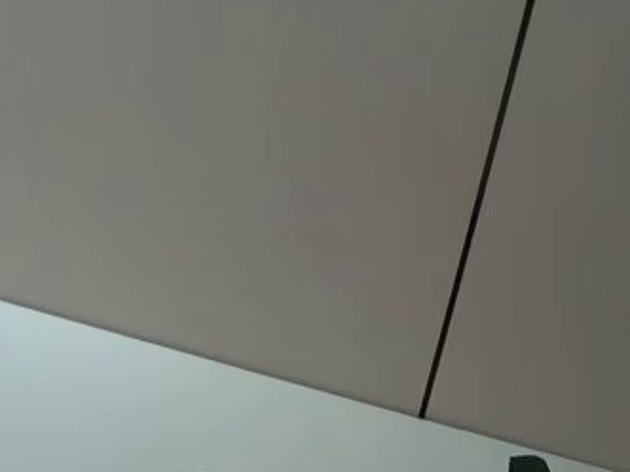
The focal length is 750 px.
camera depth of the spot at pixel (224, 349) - 549 millimetres.
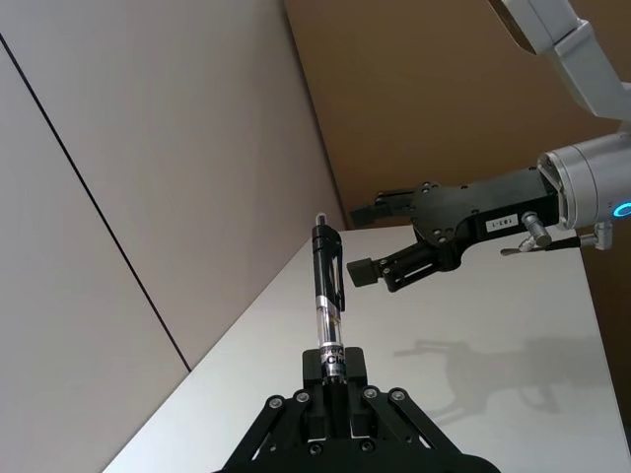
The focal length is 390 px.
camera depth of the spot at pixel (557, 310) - 474 millimetres.
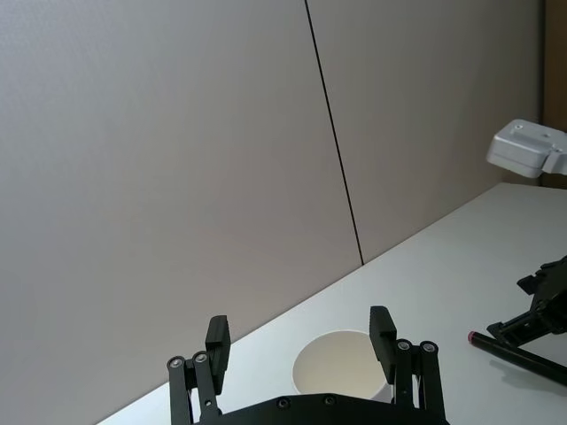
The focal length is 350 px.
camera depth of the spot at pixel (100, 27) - 380 millimetres.
